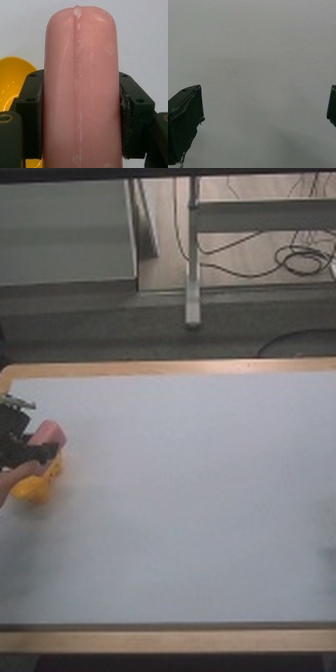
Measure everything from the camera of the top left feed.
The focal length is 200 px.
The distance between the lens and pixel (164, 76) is 0.25 metres.
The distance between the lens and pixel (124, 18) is 0.28 metres.
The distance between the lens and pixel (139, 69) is 0.25 metres.
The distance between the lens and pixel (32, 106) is 0.07 metres.
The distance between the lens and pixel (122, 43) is 0.26 metres.
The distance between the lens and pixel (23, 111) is 0.07 metres.
